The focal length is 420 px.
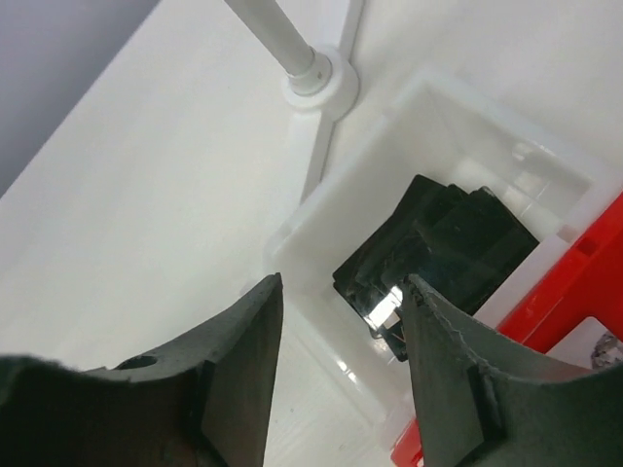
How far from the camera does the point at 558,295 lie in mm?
169

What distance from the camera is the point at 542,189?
8.81 inches

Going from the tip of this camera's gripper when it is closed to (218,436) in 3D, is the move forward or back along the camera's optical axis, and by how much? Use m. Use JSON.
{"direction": "back", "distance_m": 0.074}

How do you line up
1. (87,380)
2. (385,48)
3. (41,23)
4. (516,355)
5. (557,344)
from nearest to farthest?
(87,380), (516,355), (557,344), (385,48), (41,23)

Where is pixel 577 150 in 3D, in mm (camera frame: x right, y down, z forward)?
(122, -38, 182)

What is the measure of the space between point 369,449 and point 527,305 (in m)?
0.150

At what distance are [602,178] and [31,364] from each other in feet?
0.675

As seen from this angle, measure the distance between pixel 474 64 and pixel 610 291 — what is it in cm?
17.9

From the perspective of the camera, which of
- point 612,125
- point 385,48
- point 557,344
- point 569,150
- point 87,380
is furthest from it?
point 385,48

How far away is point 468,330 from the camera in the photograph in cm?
9.0

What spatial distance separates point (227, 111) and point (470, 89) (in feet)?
0.806

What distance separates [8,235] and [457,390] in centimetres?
56.9

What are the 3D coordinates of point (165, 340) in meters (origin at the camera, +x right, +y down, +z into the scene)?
(-0.121, 0.089, 0.363)

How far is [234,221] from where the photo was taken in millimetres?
360

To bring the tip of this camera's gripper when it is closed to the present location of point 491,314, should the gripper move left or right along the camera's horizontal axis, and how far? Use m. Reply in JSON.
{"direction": "right", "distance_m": 0.069}

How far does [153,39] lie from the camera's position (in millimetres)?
474

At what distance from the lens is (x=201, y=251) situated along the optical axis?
36.8 centimetres

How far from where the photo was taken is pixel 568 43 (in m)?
0.269

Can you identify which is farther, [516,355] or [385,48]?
[385,48]

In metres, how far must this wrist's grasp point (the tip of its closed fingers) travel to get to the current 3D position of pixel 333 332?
0.123

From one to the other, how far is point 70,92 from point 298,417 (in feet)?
1.576

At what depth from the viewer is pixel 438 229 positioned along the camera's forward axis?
26.7 cm

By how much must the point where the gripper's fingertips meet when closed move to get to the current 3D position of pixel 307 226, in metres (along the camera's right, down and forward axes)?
(-0.013, -0.021, 0.091)

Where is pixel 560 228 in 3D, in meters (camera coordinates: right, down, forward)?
(0.109, -0.002, 0.176)

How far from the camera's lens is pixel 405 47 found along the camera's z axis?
1.069ft

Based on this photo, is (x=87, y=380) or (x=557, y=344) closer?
(x=87, y=380)
